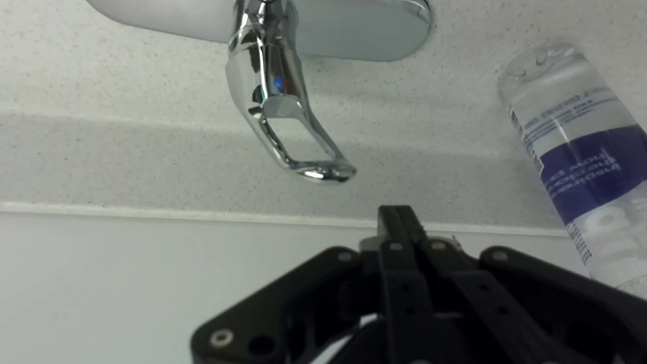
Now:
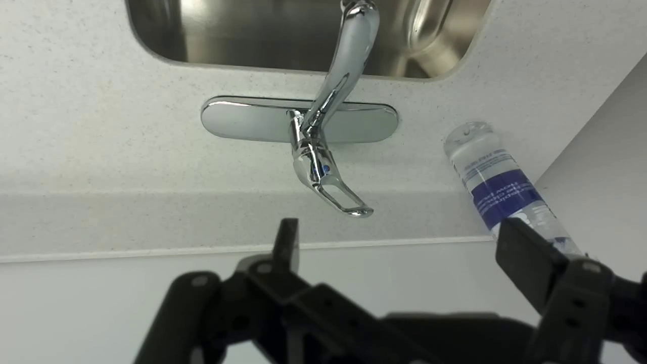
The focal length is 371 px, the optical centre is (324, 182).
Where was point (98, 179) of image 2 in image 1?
out of view
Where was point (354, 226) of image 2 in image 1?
[341, 195]
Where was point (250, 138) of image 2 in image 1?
[172, 31]
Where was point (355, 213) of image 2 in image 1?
[312, 172]
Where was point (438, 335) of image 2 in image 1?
on the gripper
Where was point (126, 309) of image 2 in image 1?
out of view
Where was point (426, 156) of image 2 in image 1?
[466, 98]
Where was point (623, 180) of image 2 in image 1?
out of view
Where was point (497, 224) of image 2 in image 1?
[585, 219]
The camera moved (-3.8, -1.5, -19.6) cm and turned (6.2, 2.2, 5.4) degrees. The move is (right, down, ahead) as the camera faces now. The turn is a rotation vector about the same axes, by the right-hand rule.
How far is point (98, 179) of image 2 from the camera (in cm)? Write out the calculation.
Same point in image 1: out of view, so can't triangulate
Depth by eye ≈ 50.3 cm
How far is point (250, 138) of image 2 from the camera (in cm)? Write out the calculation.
Same point in image 1: (172, 31)
Lens distortion: small
Corrected for the turn = (172, 31) rotated by (-6.2, -2.2, -5.4) degrees = (149, 89)
Shift in x = 149 - 250 = -101 px
Pixels from centre = 149 - 324 = -175 px
Depth = (focal length · move right - pixels from centre · move ahead) / shift = (371 · (-3.8) - (-175) · (-19.6)) / (-101) = (-1409.8 - 3430) / (-101) = -4839.8 / (-101) = 47.9 cm
